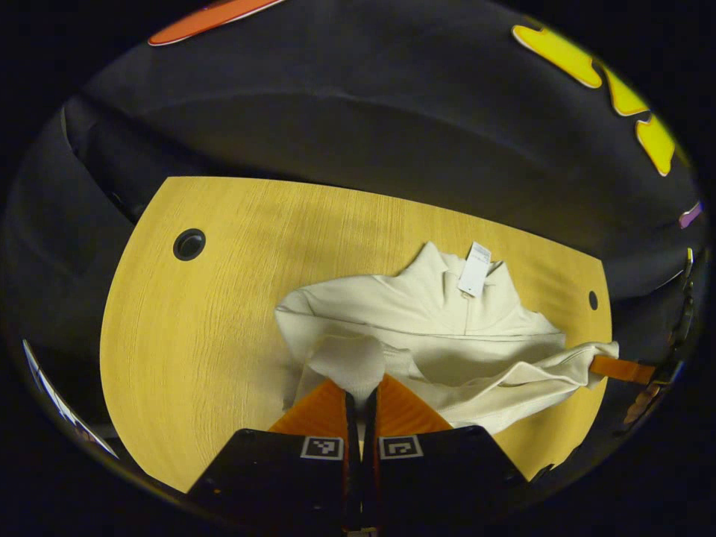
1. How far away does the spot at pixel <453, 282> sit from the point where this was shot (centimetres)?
about 29.3 cm
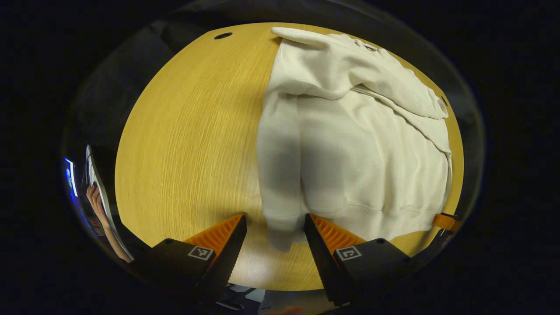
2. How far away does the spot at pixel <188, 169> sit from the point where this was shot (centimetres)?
about 17.1 cm
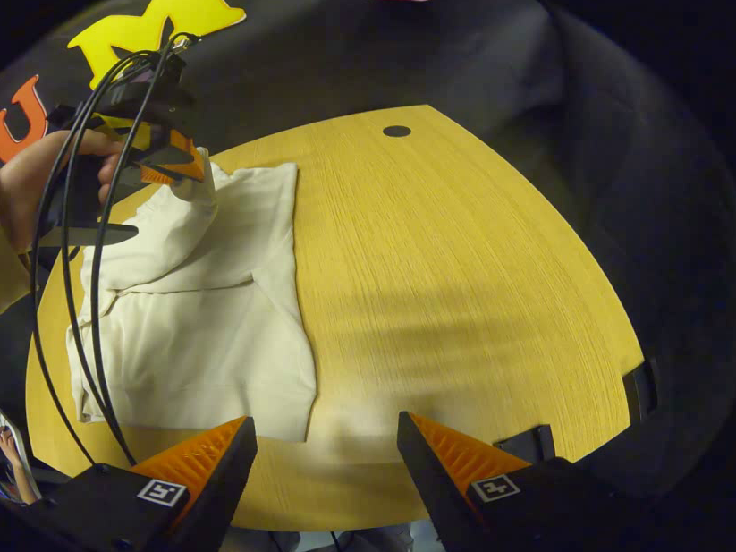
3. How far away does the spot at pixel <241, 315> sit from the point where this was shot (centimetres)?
about 28.9 cm
